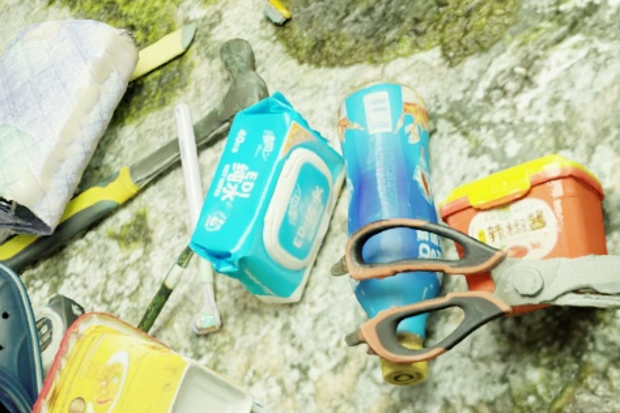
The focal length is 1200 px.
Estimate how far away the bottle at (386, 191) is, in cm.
82.3
